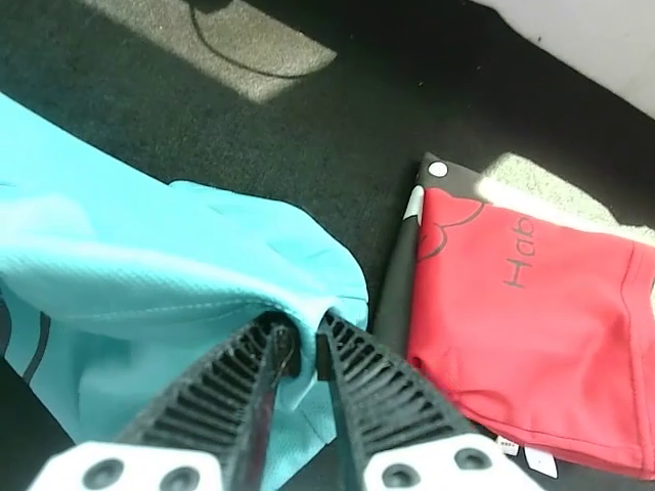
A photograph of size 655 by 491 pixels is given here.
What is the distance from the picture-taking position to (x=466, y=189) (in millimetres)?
294

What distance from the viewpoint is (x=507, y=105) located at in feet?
1.19

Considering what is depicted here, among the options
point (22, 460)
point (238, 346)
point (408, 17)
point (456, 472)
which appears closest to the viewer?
point (456, 472)

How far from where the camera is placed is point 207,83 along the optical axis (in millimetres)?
284

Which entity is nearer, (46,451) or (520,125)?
(46,451)

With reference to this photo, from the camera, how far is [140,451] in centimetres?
7.5

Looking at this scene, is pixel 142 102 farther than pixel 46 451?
Yes

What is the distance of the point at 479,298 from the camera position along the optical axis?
0.25 meters

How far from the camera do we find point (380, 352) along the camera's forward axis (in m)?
0.11

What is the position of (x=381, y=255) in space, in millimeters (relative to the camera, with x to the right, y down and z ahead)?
(27, 6, 291)

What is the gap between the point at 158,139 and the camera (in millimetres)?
265

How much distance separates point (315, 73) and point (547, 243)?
0.614 feet

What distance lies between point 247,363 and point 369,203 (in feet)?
0.67

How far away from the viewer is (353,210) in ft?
0.96

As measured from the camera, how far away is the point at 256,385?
97mm

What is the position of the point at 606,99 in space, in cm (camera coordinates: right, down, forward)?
(23.4, -12.8, 40.5)

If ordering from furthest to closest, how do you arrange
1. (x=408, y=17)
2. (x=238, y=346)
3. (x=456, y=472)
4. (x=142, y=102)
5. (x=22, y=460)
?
(x=408, y=17) > (x=142, y=102) > (x=22, y=460) > (x=238, y=346) > (x=456, y=472)

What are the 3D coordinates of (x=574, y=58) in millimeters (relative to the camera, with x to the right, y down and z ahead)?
(202, -161, 398)

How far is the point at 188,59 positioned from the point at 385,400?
0.26 m

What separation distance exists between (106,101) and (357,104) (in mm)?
155

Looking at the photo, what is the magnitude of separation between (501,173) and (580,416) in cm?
17.3

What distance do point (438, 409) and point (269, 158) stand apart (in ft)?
0.73
